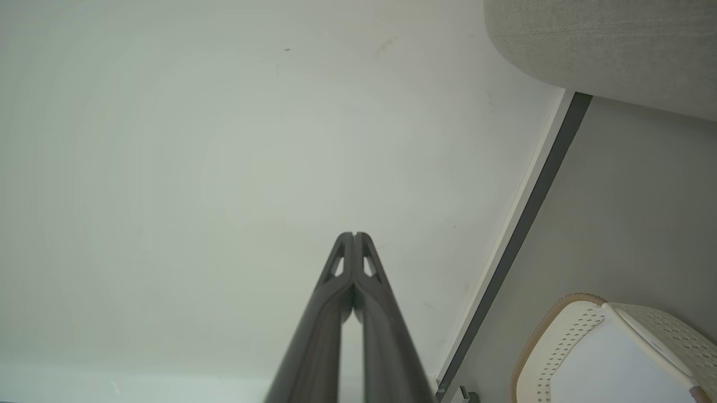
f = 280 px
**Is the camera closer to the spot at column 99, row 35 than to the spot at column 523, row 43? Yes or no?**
no

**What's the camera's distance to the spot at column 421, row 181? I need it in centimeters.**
57.6 centimeters

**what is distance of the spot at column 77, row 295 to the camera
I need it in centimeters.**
71.3 centimeters

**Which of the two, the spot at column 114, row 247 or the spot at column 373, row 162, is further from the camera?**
the spot at column 114, row 247

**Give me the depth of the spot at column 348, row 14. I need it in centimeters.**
43.1 centimeters

